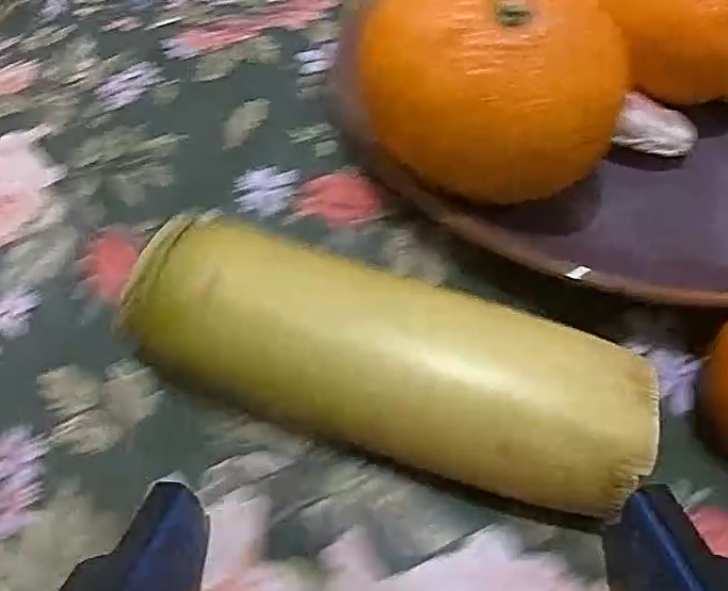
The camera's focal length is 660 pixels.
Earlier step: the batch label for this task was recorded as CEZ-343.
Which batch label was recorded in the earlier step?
The recorded batch label was CEZ-343.
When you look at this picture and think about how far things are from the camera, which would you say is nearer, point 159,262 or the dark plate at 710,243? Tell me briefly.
Looks like point 159,262.
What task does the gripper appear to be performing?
The gripper appears to be approaching the yellowish-green object in order to pick it up.
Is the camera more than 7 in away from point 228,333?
No.
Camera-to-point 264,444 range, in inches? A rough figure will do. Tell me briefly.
It's about 5 in away.
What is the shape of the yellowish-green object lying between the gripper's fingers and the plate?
Roughly cylindrical
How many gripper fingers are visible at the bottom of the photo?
Two gripper fingers are visible.
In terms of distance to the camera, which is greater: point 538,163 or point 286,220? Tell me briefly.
Farther: point 286,220
